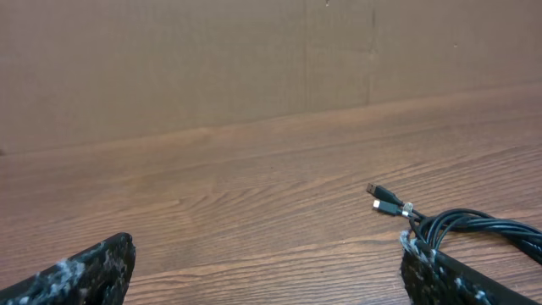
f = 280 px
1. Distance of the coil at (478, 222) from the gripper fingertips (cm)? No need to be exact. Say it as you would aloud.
Thirty centimetres.
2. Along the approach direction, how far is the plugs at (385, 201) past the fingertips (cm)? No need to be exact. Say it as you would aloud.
Twenty-two centimetres.
